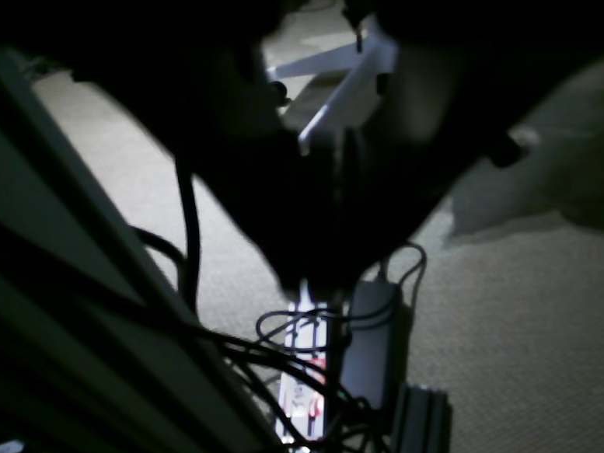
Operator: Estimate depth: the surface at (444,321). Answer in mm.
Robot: 654 millimetres.
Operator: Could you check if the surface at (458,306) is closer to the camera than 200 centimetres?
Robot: Yep.
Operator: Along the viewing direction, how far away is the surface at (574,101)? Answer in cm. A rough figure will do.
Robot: 102 centimetres.
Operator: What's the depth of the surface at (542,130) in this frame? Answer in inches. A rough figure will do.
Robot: 38 inches.
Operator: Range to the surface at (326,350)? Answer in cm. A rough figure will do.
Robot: 63 centimetres.
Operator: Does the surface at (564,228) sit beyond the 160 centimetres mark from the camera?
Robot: Nope.
